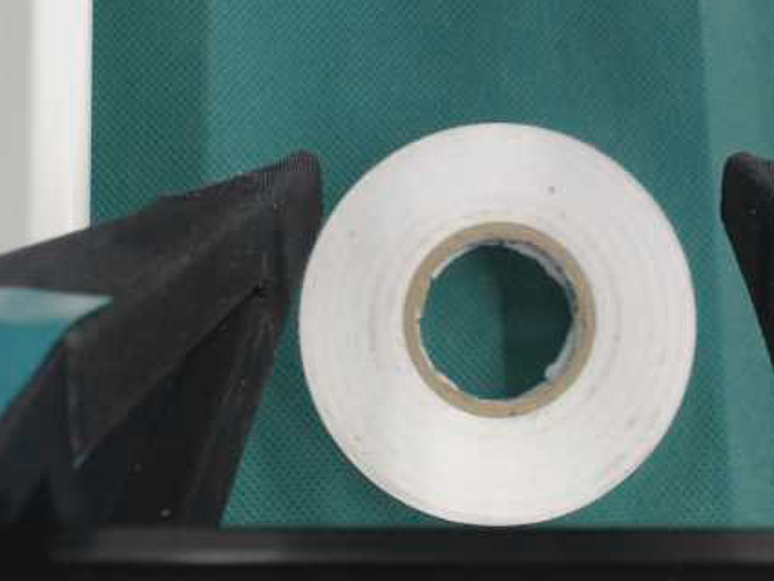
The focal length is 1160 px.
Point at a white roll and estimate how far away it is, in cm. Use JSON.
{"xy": [464, 457], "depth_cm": 21.5}
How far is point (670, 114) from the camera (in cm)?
24.9
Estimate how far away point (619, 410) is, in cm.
21.8
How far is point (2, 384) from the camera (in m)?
0.09
